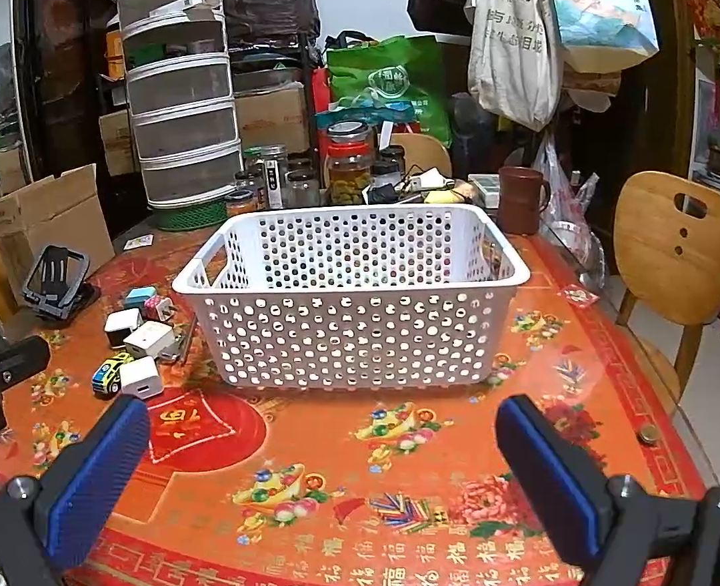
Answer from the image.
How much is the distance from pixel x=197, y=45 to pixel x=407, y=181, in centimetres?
55.1

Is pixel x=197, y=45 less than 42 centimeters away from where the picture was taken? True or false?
False.

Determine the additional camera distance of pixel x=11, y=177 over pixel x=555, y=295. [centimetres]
75.7

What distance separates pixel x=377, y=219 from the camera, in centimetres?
49.7

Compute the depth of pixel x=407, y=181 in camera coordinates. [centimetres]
82.3

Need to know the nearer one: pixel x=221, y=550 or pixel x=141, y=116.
pixel x=221, y=550

